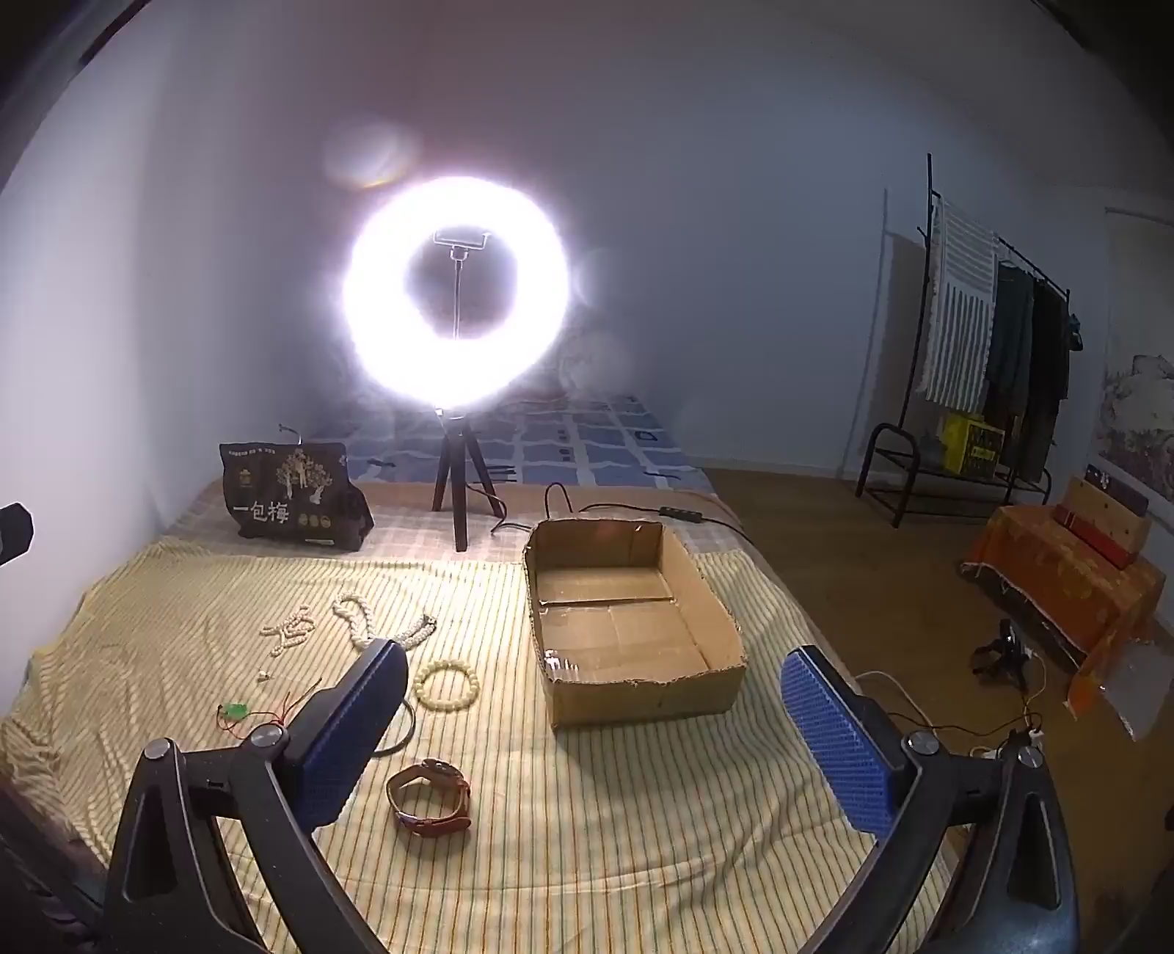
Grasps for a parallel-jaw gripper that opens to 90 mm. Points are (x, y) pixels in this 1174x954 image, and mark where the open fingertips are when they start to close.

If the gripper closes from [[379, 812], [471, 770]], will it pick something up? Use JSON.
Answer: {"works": true}

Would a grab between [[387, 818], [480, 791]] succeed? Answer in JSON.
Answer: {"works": true}

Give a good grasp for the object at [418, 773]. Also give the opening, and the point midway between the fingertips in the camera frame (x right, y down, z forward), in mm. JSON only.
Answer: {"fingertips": [[380, 803], [478, 784]], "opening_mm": 76, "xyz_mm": [-116, 204, 263]}

